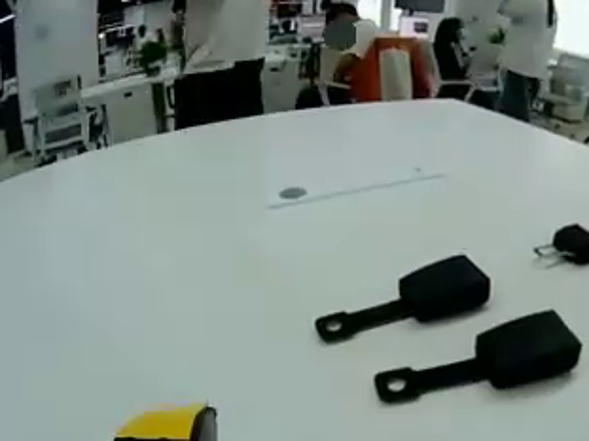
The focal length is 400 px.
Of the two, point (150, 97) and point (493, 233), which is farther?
point (150, 97)

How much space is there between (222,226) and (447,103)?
1014 millimetres

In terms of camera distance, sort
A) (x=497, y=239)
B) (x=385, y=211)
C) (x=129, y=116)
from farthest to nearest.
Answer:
(x=129, y=116), (x=385, y=211), (x=497, y=239)

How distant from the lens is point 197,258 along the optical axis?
1.549 feet

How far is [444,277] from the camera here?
336 millimetres

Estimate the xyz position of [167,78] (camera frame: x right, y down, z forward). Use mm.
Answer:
(-1121, -1128, 3095)

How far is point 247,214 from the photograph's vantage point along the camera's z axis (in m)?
0.567

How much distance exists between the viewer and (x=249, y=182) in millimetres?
679

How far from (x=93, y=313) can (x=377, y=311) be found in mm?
304

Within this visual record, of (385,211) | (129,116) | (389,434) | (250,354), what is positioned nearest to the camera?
(389,434)

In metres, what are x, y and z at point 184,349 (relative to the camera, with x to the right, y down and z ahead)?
(-0.103, 0.108, 0.335)

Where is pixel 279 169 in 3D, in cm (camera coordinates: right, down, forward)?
(-2.9, -9.1, 72.8)

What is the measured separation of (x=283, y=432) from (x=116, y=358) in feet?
0.584

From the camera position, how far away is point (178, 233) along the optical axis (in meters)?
0.538

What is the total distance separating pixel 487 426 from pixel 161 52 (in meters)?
3.795

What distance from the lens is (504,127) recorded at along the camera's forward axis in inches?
36.60

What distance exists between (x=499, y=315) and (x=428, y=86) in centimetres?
272.9

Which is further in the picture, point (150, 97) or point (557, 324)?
point (150, 97)

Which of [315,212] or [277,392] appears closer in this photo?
[277,392]

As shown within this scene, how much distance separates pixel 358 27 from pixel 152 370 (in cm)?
262.3

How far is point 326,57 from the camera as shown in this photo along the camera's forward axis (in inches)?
125.86

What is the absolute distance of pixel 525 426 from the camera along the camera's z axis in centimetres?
21.2

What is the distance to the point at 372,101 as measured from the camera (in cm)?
254.8
